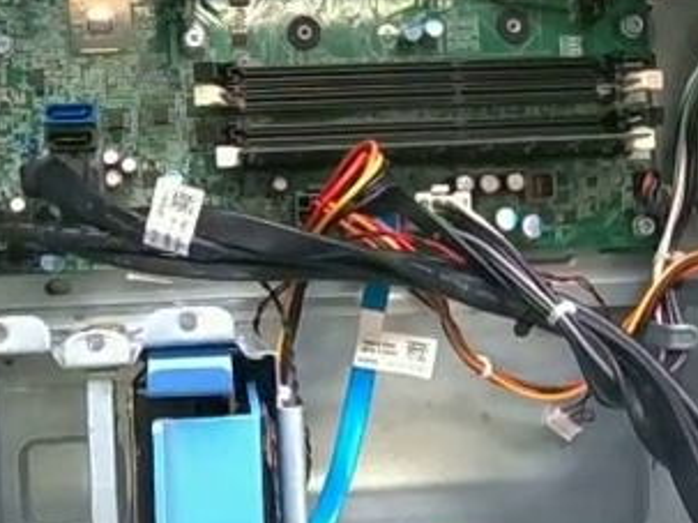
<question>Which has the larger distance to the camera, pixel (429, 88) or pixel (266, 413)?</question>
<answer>Pixel (429, 88).</answer>
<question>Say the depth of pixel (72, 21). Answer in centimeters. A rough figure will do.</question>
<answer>About 31 cm.</answer>
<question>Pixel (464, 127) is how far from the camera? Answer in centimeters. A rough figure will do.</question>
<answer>About 32 cm.</answer>
